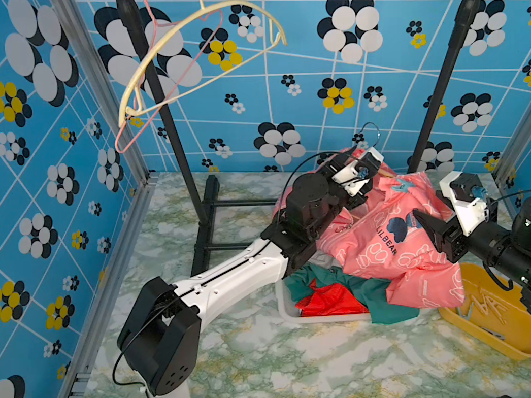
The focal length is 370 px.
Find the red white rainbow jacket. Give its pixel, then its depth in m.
(331, 300), 0.843 m
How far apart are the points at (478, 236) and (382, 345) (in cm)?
44.3
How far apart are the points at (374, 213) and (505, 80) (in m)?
0.609
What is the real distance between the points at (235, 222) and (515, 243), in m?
0.787
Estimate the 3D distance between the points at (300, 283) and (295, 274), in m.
0.046
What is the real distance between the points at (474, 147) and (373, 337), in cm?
69.9
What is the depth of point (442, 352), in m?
0.871
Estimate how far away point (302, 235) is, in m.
0.632
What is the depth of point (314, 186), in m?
0.589
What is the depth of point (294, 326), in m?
0.905
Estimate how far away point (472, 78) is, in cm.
100.2
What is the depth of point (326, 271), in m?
0.871
